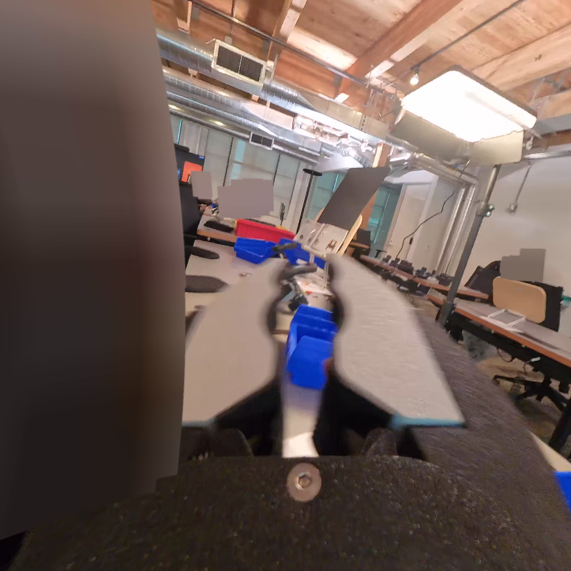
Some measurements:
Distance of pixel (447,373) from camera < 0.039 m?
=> No.
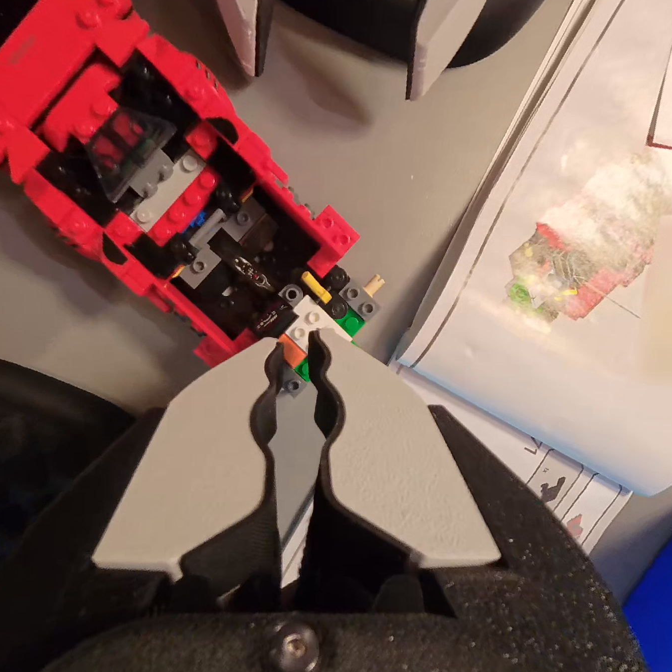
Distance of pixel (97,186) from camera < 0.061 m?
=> No.
